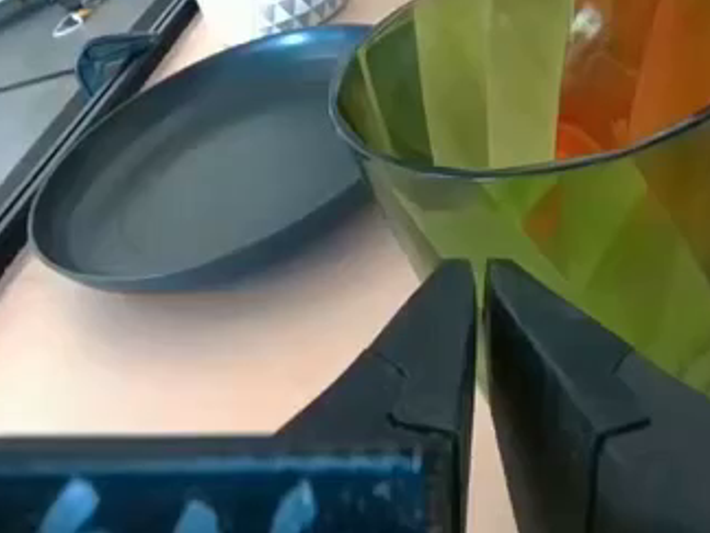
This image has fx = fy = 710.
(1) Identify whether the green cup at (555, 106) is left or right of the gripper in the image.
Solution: Right for the green cup at (555, 106).
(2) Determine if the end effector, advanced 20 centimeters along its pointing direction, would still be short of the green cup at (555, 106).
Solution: No
